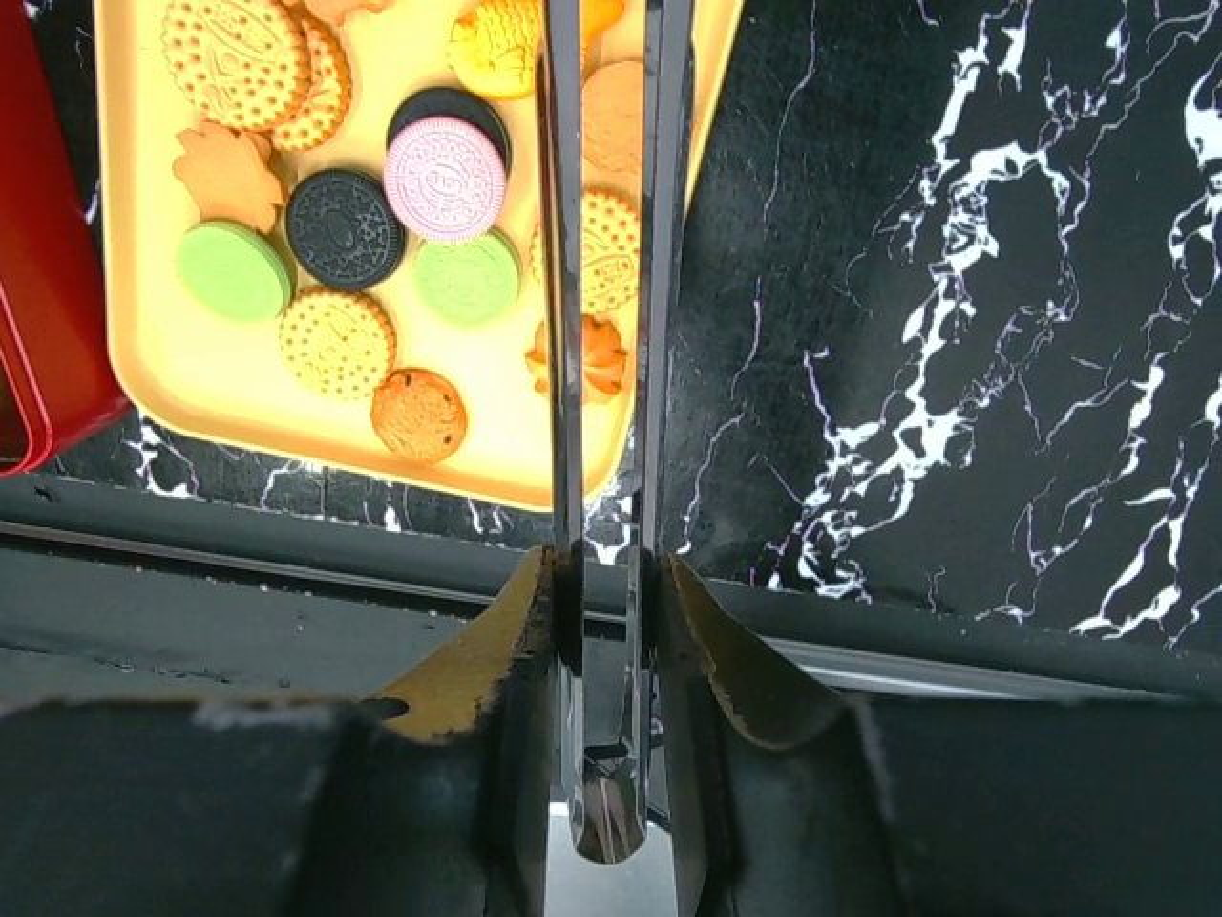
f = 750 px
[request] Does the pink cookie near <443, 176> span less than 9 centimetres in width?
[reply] yes
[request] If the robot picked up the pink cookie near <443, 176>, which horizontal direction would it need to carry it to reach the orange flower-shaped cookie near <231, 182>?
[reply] left
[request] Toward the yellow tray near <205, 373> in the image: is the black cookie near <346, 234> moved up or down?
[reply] down
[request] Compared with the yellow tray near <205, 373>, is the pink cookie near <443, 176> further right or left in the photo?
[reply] right
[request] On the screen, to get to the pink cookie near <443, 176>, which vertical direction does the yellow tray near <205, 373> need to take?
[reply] up
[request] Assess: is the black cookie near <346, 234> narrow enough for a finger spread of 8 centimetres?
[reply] yes
